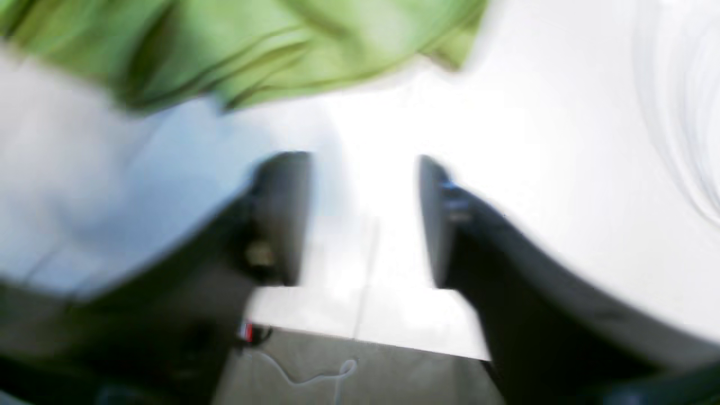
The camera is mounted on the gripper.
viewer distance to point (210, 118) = 174 millimeters
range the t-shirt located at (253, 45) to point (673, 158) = 286 millimeters
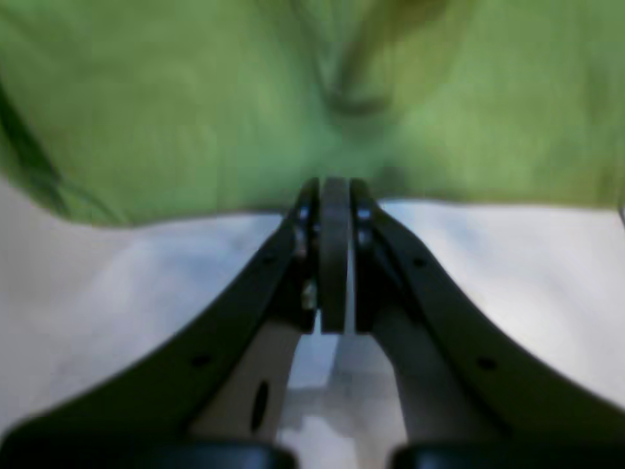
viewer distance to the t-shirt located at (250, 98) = 185 millimeters
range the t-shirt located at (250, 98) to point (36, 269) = 173 millimeters
